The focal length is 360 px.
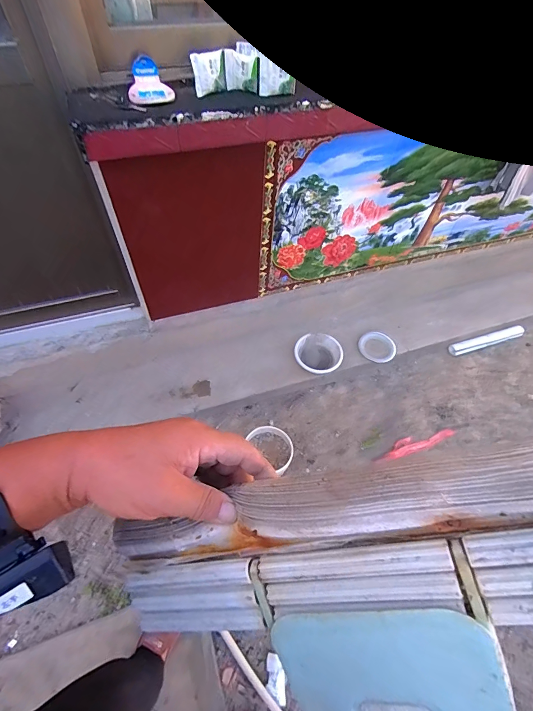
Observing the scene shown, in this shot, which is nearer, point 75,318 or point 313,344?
point 75,318

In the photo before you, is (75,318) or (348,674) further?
(75,318)

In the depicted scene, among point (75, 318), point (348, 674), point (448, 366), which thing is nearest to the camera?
point (348, 674)

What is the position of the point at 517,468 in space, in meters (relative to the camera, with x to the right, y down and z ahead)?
(0.136, 0.061, 0.196)

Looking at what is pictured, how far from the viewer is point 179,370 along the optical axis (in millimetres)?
1452

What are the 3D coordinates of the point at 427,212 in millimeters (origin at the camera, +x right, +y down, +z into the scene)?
(550, -491, 1237)

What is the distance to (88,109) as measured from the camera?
2.342 feet

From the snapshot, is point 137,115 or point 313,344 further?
point 313,344

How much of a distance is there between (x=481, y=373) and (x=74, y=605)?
172.2 cm

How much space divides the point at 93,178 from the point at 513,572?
97.0 centimetres

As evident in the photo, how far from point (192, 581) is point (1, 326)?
1.225 m

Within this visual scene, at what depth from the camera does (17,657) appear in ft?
3.396

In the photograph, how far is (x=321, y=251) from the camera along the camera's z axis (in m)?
1.238

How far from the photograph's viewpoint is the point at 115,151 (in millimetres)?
718

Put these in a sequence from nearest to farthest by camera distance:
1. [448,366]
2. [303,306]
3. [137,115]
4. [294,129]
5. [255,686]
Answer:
1. [137,115]
2. [294,129]
3. [255,686]
4. [303,306]
5. [448,366]

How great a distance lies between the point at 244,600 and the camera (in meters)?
0.265

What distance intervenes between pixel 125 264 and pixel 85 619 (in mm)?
1068

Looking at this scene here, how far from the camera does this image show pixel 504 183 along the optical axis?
1.136 metres

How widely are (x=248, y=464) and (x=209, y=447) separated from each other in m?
0.037

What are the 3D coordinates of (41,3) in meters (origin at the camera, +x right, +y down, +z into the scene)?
(-0.374, -0.585, 0.602)

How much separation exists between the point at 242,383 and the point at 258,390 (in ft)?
0.249

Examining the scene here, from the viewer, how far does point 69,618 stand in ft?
3.554

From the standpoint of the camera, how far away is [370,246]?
4.230ft
